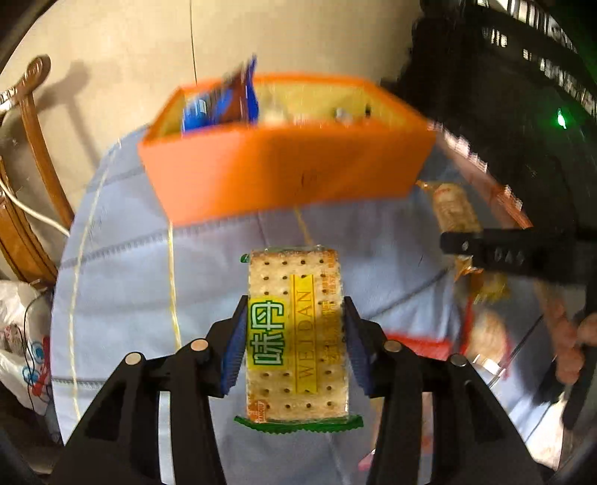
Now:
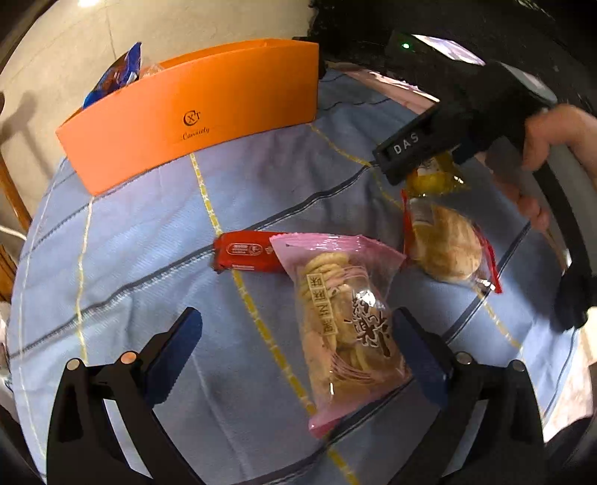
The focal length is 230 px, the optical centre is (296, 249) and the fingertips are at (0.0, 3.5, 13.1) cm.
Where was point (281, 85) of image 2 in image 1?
[394, 163]
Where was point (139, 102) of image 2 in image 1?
[259, 149]
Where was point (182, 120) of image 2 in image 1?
[298, 179]
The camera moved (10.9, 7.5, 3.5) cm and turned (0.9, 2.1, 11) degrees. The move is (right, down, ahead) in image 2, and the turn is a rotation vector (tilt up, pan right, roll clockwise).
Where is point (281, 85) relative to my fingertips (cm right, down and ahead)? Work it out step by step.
Same point in image 1: (394, 163)
Lens distortion: too large to triangulate
Estimated depth ≈ 22.9 cm
Right of the camera ≈ -1.7 cm
Down from the camera ≈ -19.9 cm
Offset = (right, down, depth) - fingertips = (-1.7, -19.9, 22.9) - (0.0, 3.5, 13.1) = (-1.7, -23.4, 9.8) cm
Between the fingers? no
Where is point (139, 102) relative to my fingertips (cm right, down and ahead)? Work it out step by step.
Same point in image 1: (259, 149)
Lens distortion: too large to triangulate
Estimated depth ≈ 16.6 cm
Right of the camera ≈ -16.9 cm
Down from the camera ≈ -15.9 cm
Offset = (right, down, depth) - fingertips = (-16.9, -15.9, 16.6) - (0.0, 3.5, 13.1) = (-16.9, -19.4, 3.5) cm
Between the fingers? no
